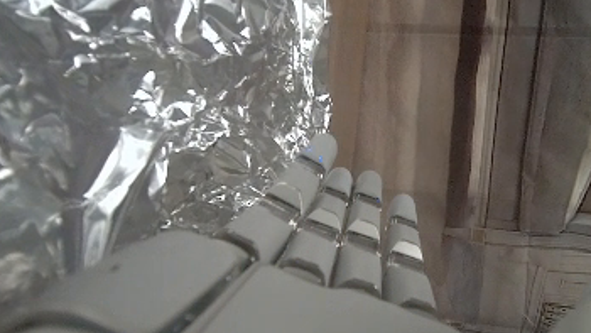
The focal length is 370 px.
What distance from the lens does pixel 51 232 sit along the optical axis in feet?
0.495

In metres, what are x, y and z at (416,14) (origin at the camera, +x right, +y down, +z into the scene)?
(0.189, -0.217, 0.571)

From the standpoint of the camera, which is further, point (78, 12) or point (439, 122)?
point (439, 122)

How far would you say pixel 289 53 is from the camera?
0.257 m

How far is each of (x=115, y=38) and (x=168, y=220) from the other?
77 mm

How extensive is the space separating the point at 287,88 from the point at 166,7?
0.287 feet

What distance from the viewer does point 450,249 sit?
604 millimetres

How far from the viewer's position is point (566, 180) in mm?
512

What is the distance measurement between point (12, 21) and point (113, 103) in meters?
0.041

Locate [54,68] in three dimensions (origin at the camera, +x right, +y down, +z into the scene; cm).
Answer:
(-7.4, -2.8, 14.7)

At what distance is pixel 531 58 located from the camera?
20.00 inches

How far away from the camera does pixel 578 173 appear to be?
50.3cm

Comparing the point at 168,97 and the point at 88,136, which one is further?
the point at 168,97

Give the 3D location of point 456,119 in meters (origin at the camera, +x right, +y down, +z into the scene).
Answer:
(0.258, -0.071, 0.567)

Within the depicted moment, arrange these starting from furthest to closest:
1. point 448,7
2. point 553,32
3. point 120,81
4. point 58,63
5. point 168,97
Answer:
1. point 448,7
2. point 553,32
3. point 168,97
4. point 120,81
5. point 58,63

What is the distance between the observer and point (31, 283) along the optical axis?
14.6 cm

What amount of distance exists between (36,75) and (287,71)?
0.140m

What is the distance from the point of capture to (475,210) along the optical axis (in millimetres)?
573

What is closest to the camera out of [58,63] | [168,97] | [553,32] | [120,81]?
[58,63]

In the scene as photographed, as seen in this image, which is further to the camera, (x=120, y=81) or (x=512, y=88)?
(x=512, y=88)

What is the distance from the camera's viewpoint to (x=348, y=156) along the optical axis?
60.8cm

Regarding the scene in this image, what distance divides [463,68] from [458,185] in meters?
0.172

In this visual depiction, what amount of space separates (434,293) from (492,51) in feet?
1.293
